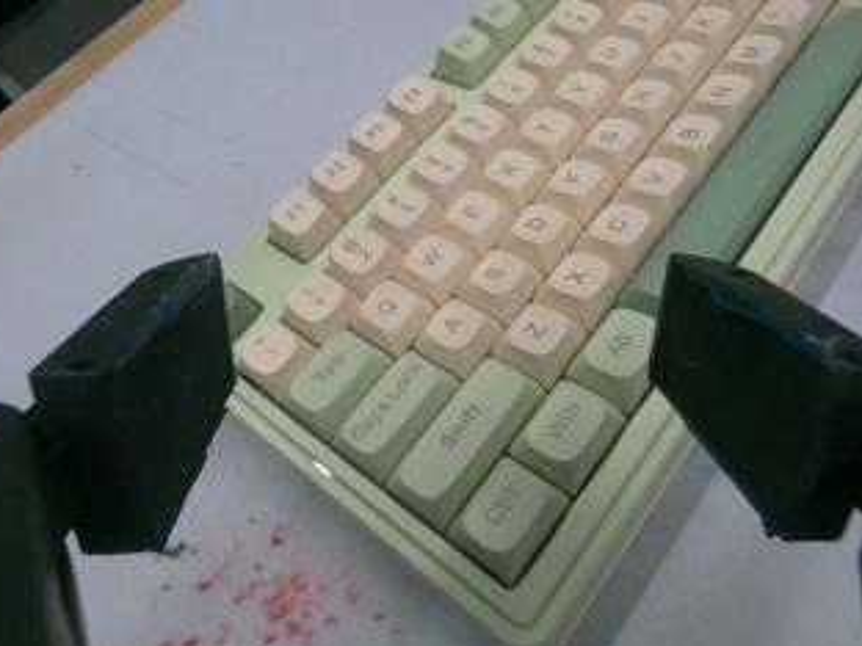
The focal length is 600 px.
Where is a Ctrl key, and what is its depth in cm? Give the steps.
Pixel: (509, 514)
Edges: (478, 560), (538, 477)
Apparent span = sqrt((538 - 478)^2 + (560 - 477)^2) = 102 px
Physical span: about 2.1 cm
Distance from the camera = focal length * physical span / apparent span = 600 * 2.1 / 102 = 12.4 cm
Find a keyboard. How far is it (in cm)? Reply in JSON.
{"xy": [545, 597], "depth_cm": 12.3}
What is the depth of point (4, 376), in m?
0.238
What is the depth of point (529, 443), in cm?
13.3
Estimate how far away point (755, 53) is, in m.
0.176
